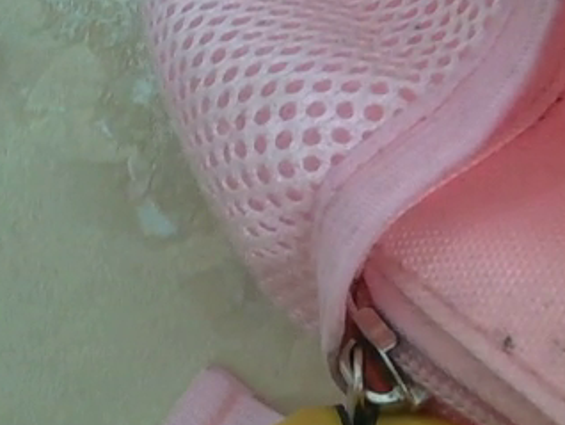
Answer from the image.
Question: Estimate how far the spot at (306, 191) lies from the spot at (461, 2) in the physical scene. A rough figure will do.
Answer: The distance is about 3 cm.

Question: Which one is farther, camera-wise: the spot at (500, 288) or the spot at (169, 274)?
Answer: The spot at (169, 274) is farther.

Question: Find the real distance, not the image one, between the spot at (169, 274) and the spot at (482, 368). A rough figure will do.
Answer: I'd say 13 cm.

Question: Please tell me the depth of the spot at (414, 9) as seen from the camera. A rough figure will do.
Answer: I'd estimate 9 cm.

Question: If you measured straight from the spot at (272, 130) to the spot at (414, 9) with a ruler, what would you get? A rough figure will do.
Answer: About 3 cm.

